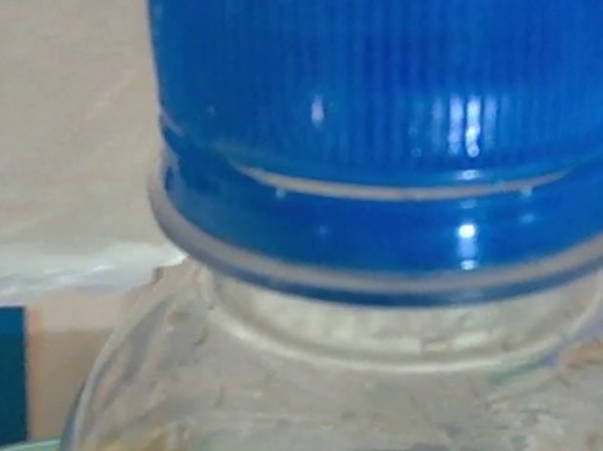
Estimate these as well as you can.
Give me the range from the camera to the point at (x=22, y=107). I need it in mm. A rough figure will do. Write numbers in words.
one hundred ninety-four millimetres
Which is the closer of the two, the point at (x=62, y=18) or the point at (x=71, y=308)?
the point at (x=62, y=18)
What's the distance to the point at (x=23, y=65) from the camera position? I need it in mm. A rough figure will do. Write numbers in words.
one hundred eighty-eight millimetres
